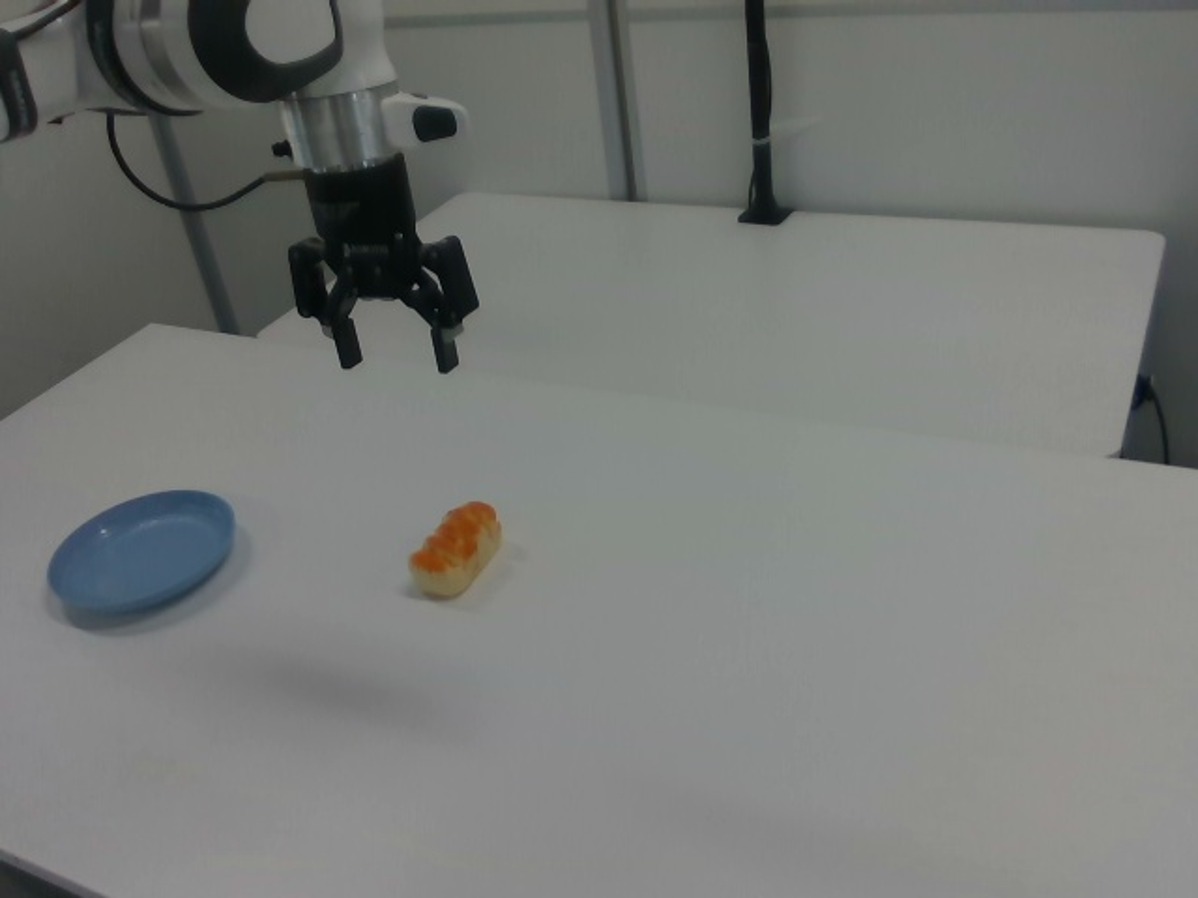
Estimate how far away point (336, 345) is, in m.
0.910
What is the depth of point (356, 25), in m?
0.768
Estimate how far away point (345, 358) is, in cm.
91.3
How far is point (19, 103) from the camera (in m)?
0.691
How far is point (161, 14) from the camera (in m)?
0.684
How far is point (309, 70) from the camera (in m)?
0.733
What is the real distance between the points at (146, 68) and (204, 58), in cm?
5.2
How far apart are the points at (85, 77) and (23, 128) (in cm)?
5.9
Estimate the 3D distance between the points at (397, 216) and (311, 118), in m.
0.091
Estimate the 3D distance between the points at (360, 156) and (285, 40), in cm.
10.7
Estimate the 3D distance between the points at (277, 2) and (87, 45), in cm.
13.4
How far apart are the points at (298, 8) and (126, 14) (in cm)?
10.5
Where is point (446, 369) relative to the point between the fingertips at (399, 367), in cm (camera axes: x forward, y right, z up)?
-2.9, 4.1, -0.3
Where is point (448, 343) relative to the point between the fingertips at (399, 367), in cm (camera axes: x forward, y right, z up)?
-3.8, 4.4, 1.6
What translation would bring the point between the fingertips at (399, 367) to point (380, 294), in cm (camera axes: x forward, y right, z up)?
-3.9, -0.7, 5.3
